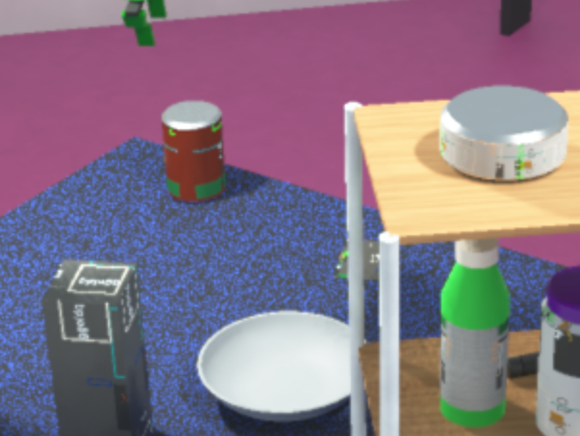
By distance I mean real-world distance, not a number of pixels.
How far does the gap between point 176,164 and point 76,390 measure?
51.8 cm

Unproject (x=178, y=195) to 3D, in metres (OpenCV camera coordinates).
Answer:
(-0.139, -0.028, 1.873)

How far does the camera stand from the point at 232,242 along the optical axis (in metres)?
1.790

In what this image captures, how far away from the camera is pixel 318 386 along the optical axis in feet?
5.007

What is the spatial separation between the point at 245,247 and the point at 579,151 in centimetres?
78.6

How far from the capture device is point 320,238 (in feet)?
5.875

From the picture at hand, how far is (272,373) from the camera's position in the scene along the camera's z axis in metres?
1.549

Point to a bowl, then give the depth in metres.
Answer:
(278, 365), 1.560 metres

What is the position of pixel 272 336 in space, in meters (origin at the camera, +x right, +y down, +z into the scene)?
(-0.018, 0.124, 1.579)

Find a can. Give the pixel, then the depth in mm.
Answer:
[193,151], 1835 mm

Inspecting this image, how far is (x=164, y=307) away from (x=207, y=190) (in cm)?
23.9

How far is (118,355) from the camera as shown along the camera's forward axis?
4.460ft

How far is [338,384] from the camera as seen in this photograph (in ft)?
4.996

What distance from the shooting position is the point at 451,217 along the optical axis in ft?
3.165

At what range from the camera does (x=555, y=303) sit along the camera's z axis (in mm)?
1041
